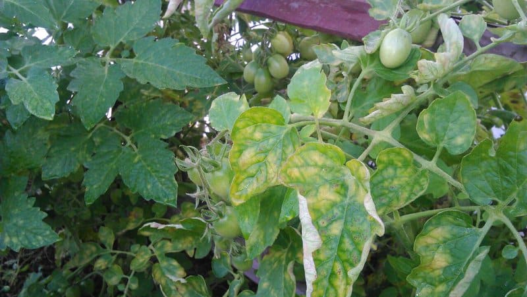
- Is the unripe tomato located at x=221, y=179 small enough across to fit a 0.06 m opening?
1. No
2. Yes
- 2
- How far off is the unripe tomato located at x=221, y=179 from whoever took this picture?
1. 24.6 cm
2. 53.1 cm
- 2
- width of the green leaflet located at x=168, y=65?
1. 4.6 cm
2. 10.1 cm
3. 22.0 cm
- 1
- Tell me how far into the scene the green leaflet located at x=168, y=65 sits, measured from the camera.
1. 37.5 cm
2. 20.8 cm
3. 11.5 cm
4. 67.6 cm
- 4
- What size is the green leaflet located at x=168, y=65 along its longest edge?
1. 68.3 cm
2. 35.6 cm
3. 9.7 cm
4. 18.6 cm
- 3
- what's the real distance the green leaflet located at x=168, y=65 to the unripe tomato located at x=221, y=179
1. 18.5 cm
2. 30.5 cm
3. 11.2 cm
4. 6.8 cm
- 1
